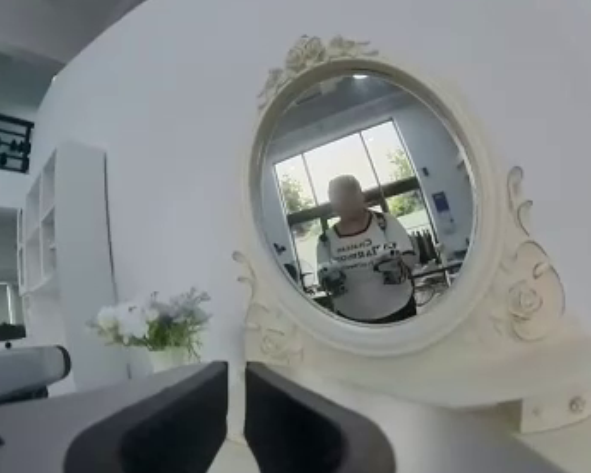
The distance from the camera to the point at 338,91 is 56 cm.
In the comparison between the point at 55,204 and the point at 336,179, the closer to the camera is the point at 336,179.
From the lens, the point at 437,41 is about 46 cm away.
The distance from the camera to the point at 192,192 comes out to 70 cm.
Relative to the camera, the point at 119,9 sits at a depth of 293 cm.
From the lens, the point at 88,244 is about 89 cm away.
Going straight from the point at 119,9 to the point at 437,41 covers 539 cm.
